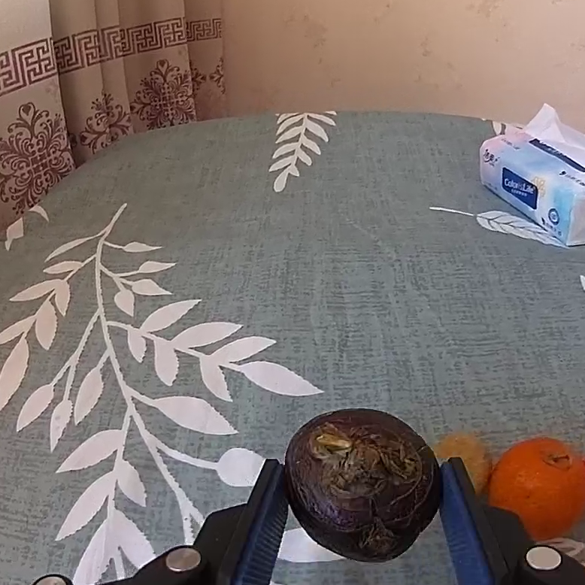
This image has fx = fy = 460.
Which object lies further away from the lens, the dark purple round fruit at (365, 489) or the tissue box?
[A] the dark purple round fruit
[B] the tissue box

[B] the tissue box

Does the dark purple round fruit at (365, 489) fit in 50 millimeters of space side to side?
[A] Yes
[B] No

[A] Yes

